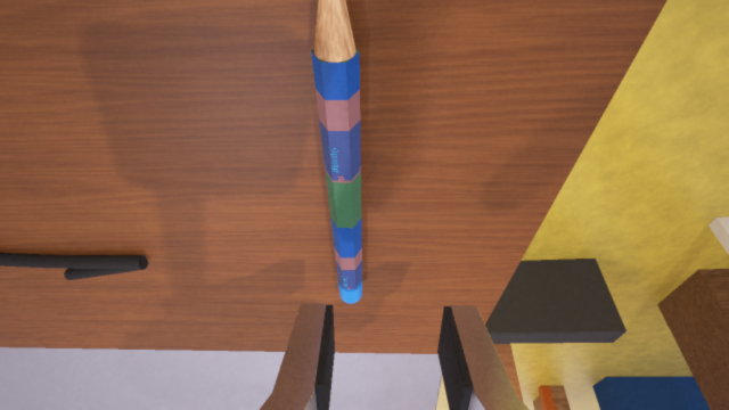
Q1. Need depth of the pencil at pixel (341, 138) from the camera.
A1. 9.2 cm.

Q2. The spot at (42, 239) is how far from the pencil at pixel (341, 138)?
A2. 14.1 cm.

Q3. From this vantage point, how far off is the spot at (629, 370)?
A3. 226.8 cm.

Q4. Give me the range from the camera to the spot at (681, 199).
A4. 103.5 cm.

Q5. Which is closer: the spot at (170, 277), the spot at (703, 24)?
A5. The spot at (170, 277).

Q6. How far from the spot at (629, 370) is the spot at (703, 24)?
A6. 232.9 cm.

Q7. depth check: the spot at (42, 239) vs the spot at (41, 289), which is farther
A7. The spot at (41, 289).

